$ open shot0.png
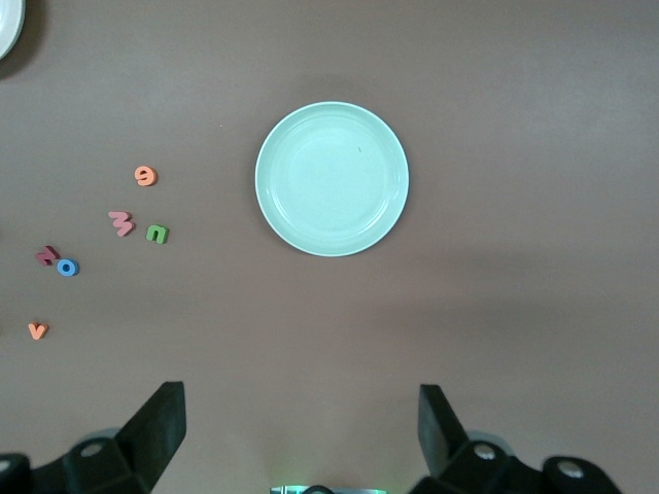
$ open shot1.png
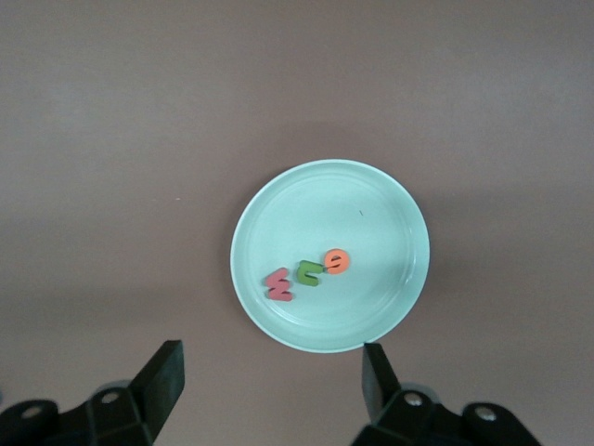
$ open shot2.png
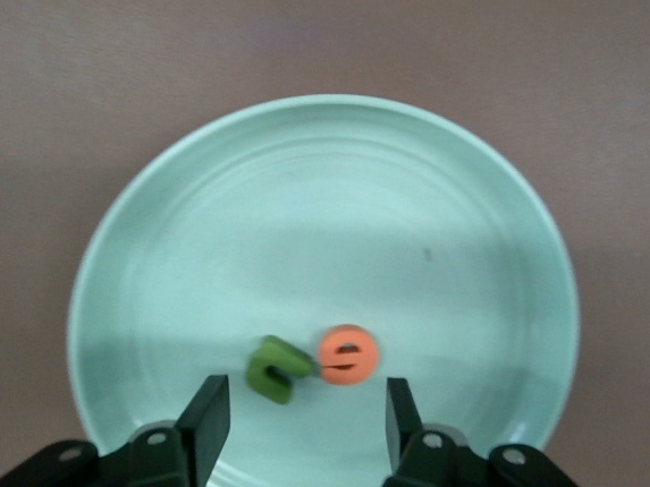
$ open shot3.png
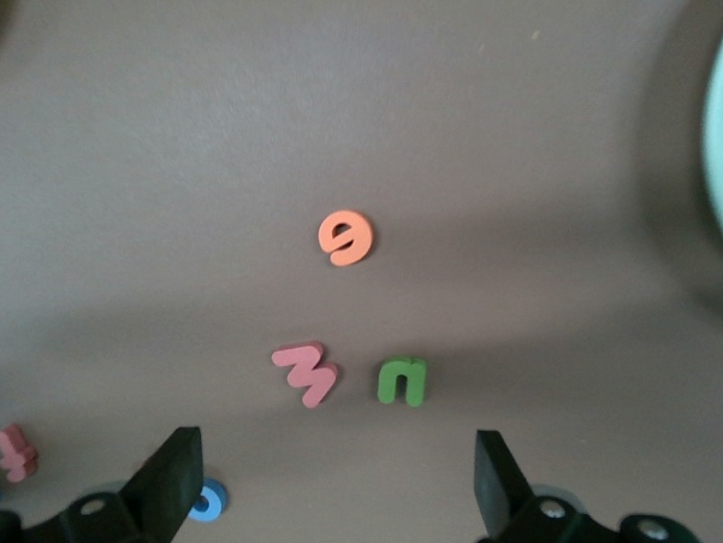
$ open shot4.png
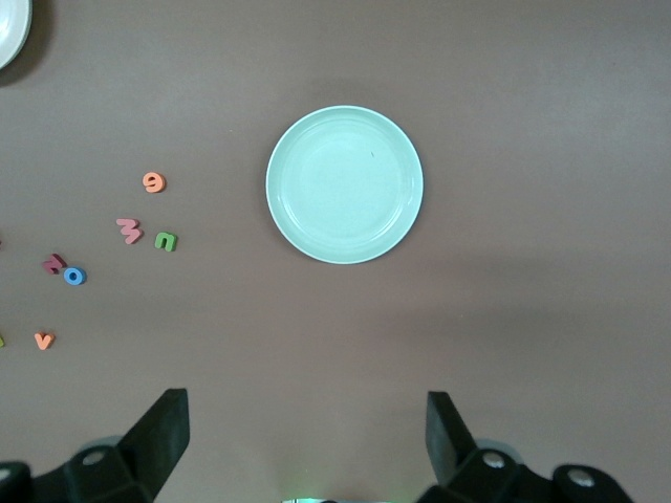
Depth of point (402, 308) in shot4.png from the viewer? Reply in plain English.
The camera is separated from point (402, 308) in shot4.png by 57 cm.
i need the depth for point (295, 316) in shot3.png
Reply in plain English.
The camera is separated from point (295, 316) in shot3.png by 24 cm.
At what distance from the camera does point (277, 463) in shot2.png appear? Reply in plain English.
The camera sees point (277, 463) in shot2.png at a depth of 20 cm.
